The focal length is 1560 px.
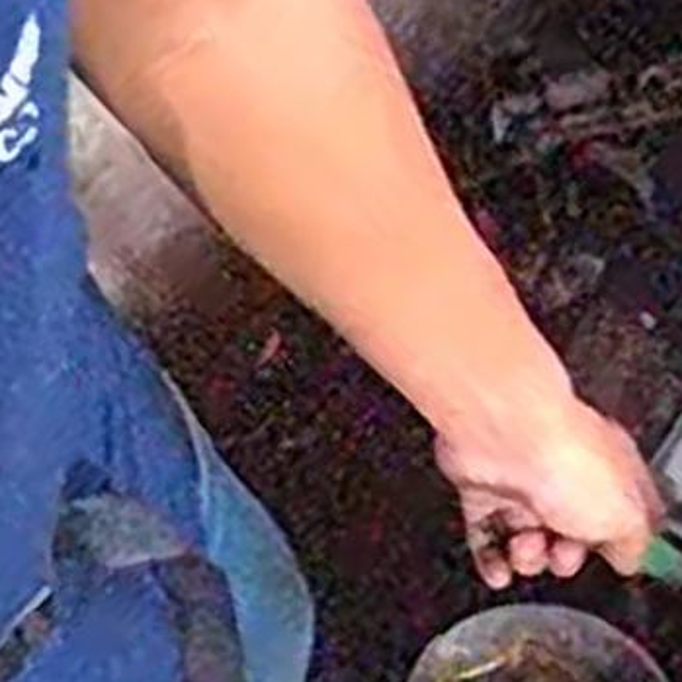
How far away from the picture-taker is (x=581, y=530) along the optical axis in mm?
632

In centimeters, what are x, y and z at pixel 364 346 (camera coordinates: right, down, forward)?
(0.8, 0.2, 58.0)

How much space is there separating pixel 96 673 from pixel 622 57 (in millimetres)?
1206

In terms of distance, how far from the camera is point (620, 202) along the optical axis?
156.1cm

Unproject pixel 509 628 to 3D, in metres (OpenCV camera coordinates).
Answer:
(0.078, 0.135, 0.738)

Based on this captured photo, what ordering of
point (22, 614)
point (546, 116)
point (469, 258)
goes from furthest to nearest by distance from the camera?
point (546, 116), point (469, 258), point (22, 614)

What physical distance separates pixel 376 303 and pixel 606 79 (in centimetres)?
107.9

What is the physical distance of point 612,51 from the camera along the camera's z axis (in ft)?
5.194

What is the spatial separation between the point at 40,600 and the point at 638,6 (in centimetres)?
129.4

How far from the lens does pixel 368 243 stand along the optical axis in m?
0.534

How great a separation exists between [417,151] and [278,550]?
0.271 m

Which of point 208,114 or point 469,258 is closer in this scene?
point 208,114

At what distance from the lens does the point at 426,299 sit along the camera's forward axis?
0.557 m

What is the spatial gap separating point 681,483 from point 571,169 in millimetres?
830

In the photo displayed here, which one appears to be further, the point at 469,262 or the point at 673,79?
the point at 673,79

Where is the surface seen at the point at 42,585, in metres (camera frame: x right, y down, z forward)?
(-0.082, 0.067, 0.424)

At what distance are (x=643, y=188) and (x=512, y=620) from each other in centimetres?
89.2

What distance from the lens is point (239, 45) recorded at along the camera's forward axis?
1.507ft

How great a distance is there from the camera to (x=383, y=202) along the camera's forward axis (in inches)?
20.70

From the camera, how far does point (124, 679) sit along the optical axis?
526 millimetres

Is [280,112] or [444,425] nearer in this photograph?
[280,112]

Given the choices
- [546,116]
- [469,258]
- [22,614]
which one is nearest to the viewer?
[22,614]

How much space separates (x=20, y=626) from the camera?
1.409ft
